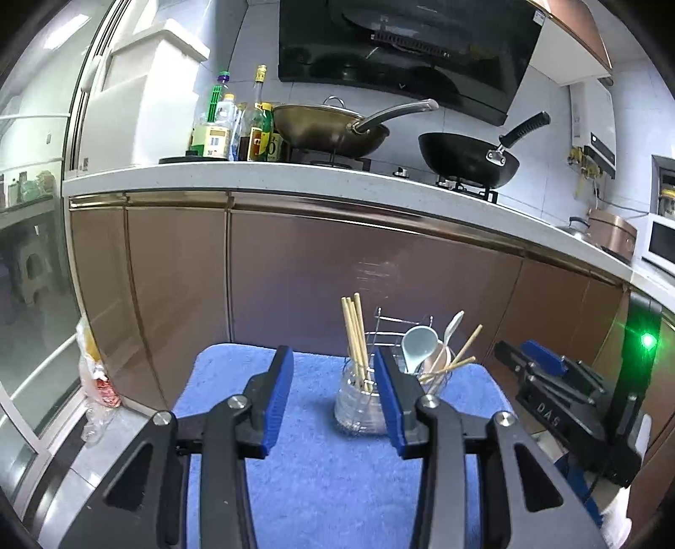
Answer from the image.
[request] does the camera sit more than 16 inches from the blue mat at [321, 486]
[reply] Nope.
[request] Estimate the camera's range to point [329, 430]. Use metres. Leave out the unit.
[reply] 0.327
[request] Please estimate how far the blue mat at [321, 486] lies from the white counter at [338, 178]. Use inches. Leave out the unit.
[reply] 16.5
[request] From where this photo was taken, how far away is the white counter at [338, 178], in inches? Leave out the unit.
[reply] 14.4
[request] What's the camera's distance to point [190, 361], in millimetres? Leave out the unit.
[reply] 517
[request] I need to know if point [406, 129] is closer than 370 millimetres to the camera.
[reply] Nope.
